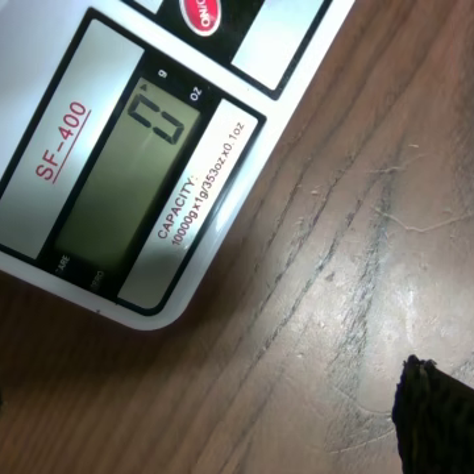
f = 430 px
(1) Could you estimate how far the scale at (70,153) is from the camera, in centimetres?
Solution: Depth: 11.6 centimetres.
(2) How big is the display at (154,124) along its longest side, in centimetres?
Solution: around 5.3 centimetres
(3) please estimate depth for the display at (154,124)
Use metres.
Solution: About 0.119 metres.
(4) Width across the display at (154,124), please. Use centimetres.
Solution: Just about 2.0 centimetres.
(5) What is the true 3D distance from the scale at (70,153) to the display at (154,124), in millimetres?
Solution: Close to 24 millimetres.
